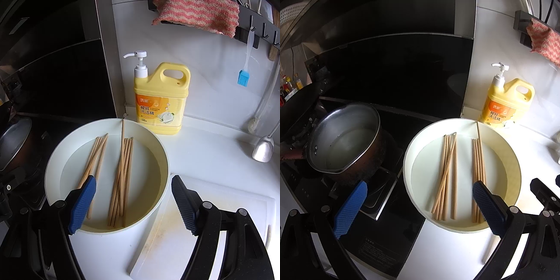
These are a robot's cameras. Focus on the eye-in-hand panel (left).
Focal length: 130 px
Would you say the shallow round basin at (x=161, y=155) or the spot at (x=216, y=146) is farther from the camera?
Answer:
spot at (x=216, y=146)
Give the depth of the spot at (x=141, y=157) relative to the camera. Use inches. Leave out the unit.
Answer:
13.4
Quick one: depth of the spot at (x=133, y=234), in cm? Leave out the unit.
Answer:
23.2
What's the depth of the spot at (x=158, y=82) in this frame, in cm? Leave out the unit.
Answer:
29.2
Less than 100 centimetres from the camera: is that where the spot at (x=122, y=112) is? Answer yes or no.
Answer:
Yes.
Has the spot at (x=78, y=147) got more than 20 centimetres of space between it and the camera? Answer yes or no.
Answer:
Yes.
